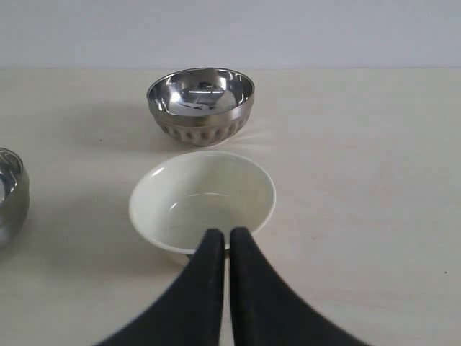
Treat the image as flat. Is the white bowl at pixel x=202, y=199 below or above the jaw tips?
Above
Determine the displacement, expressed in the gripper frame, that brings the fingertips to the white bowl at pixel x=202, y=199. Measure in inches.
1.0in to the left, 4.0in down, 9.4in forward
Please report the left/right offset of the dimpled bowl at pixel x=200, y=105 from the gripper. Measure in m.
0.035m to the left
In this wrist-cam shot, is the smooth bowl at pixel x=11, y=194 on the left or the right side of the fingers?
Left
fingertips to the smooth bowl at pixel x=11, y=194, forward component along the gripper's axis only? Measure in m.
0.184m
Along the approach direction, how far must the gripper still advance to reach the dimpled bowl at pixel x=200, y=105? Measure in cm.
38.8cm
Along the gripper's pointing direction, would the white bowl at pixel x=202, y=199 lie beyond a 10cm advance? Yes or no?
Yes
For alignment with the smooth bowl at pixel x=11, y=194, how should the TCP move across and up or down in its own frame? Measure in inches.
7.4in to the left, 2.7in down
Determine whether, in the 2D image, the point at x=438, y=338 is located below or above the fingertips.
Below
